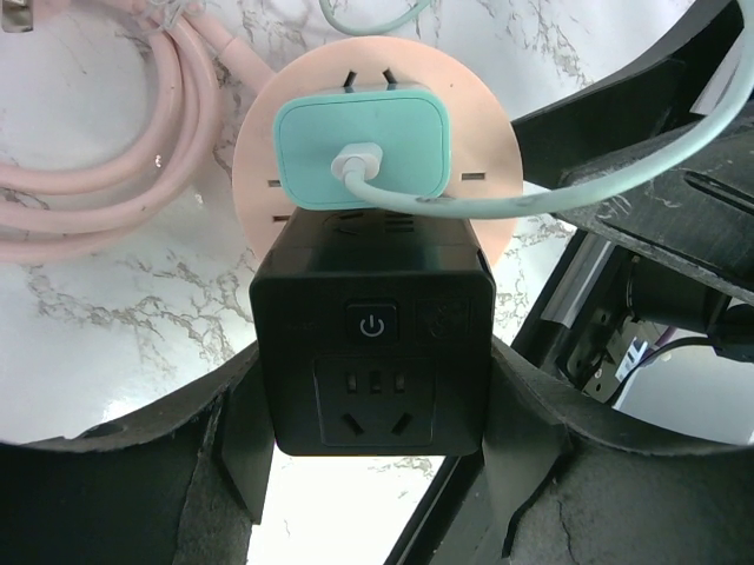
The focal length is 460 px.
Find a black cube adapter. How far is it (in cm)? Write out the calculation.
Location: (372, 300)
Edges: (257, 332), (491, 332)
Span in the image = 491 - 257 = 234 px
Real span ~ 5.7 cm
Depth = focal length * real span / span in the image = 460 * 5.7 / 234 = 11.2 cm
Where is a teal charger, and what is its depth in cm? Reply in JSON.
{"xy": [402, 118], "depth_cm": 12.3}
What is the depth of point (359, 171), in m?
0.12
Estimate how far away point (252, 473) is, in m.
0.11
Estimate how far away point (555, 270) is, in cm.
32.1
